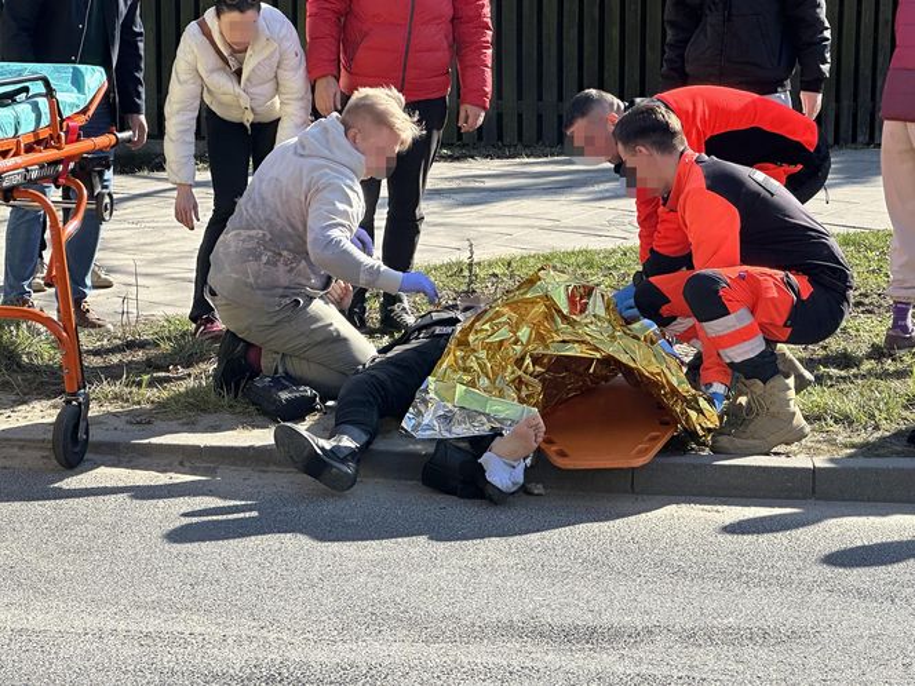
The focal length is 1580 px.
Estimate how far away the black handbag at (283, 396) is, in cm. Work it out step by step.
Edge pixels: (248, 382), (318, 411)
Real span ≈ 28.6 cm
Span in pixels = sqrt((318 - 248)^2 + (411 - 382)^2) = 76 px
Distance = focal length * real span / span in pixels = 1580 * 28.6 / 76 = 594.6 cm
